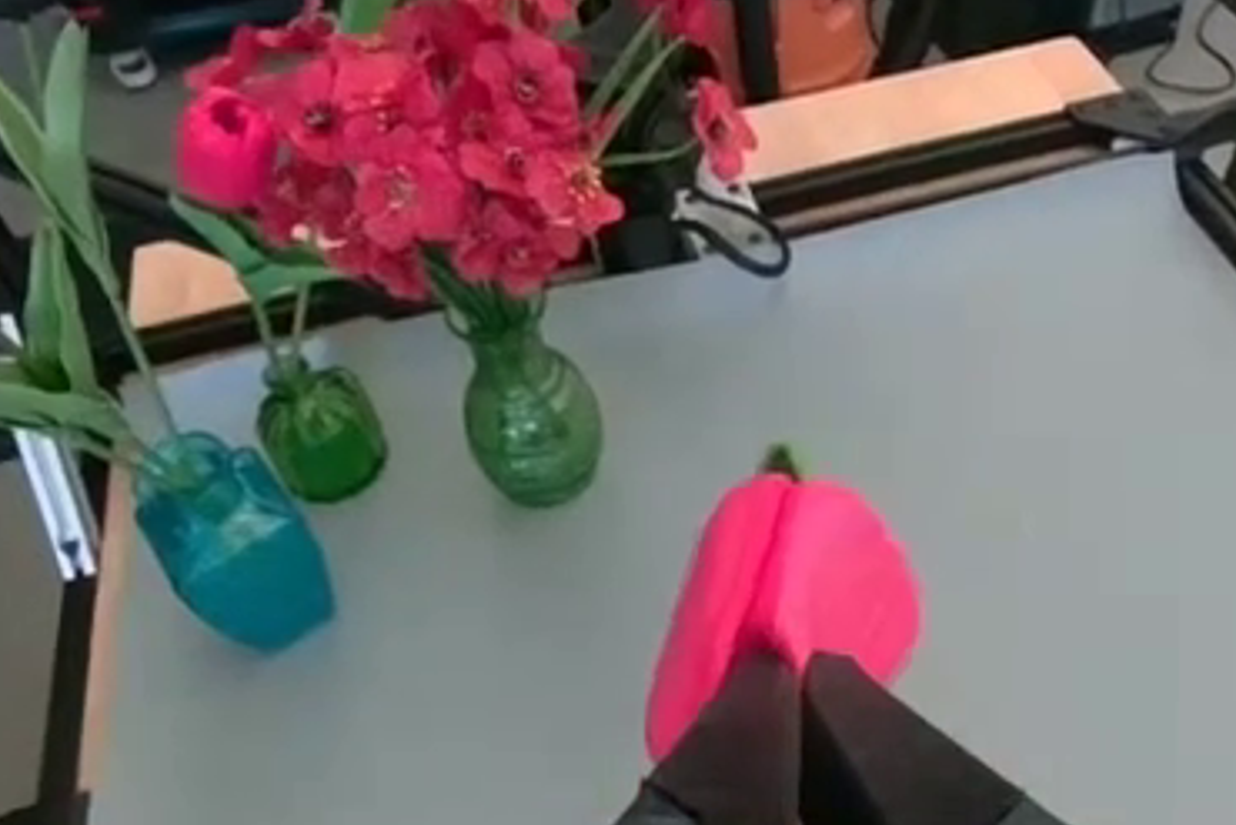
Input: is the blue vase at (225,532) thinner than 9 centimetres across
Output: yes
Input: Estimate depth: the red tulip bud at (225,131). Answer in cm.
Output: 36.4 centimetres
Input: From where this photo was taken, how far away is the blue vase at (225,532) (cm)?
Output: 50.6 centimetres
